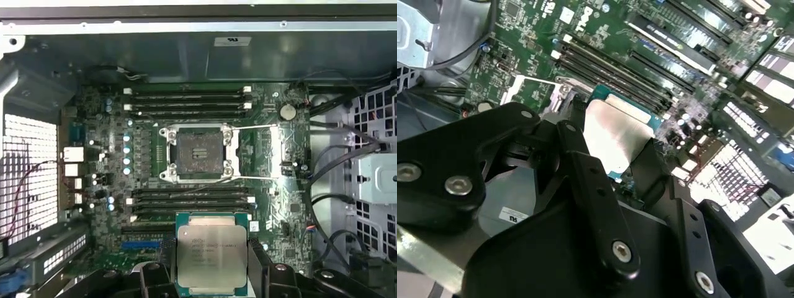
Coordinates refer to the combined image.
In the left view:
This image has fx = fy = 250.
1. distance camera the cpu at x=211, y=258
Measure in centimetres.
Roughly 15.1 centimetres.
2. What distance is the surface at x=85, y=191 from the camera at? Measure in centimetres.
Roughly 30.7 centimetres.
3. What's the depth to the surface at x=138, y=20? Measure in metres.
About 0.169 metres.
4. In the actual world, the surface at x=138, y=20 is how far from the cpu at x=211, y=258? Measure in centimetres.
Around 16.4 centimetres.
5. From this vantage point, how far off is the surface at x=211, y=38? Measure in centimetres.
The camera is 20.0 centimetres from the surface at x=211, y=38.
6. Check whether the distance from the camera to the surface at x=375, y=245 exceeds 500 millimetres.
No.
